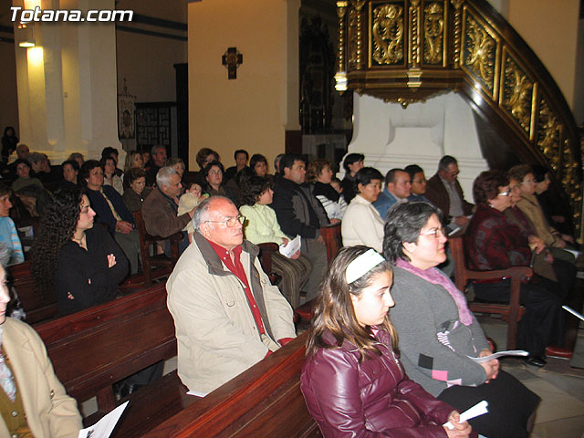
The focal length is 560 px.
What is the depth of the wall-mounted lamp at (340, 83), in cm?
606.2
